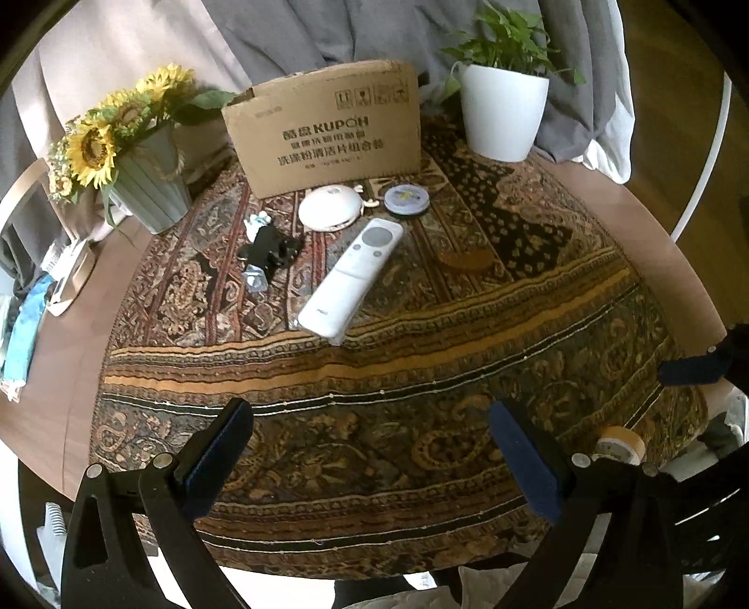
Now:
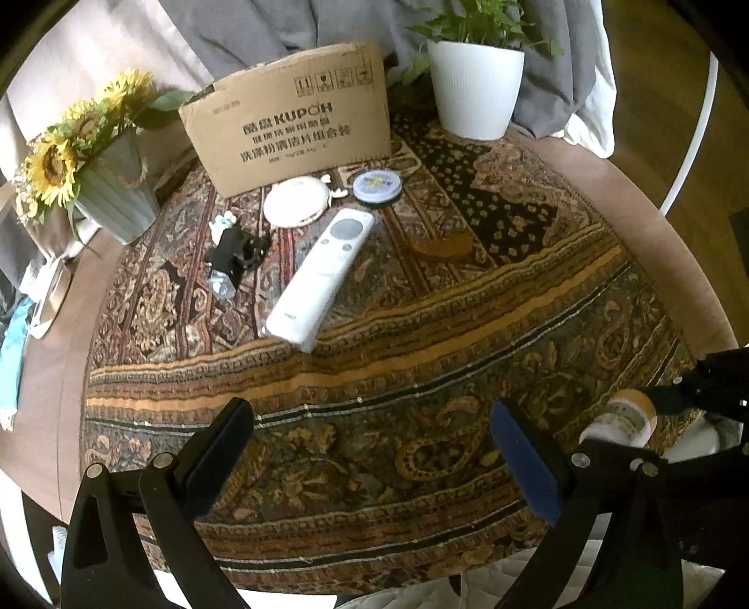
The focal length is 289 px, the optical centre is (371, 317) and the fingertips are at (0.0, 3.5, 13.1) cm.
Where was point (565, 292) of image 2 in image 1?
[575, 308]
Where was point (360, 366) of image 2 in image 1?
[384, 361]
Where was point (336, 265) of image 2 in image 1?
[367, 269]
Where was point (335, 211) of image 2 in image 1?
[366, 220]
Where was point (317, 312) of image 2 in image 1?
[347, 310]
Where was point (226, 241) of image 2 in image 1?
[262, 238]
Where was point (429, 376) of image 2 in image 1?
[447, 375]
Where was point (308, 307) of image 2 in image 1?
[339, 305]
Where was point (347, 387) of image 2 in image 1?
[371, 380]
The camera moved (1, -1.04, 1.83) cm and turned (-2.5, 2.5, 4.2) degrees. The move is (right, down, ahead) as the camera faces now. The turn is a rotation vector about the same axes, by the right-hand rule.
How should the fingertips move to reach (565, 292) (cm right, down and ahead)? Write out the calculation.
Same point in image 1: (575, 308)
Lens distortion: too large to triangulate
Depth ≈ 20.4 cm
Right of the camera ≈ 16.5 cm
Down from the camera ≈ -2.1 cm
From the fingertips = (right, down, depth) - fingertips = (16.5, -2.1, 20.4) - (0.0, 3.5, 13.1) = (16.5, -5.6, 7.3) cm
Would closing now pinch that exact spot? no
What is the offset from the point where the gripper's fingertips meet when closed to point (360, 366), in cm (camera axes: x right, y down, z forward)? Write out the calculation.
Same point in image 1: (384, 361)
Lens distortion: too large to triangulate
Depth ≈ 19.4 cm
Right of the camera = (x - centre x) · depth / focal length = (360 - 371) · 19.4 / 289 = -0.7 cm
Down from the camera = (y - centre y) · depth / focal length = (366 - 317) · 19.4 / 289 = 3.3 cm
From the fingertips = (right, down, depth) - fingertips = (-0.7, 3.3, 19.4) - (0.0, 3.5, 13.1) = (-0.7, -0.2, 6.3) cm
Would closing now pinch that exact spot? no
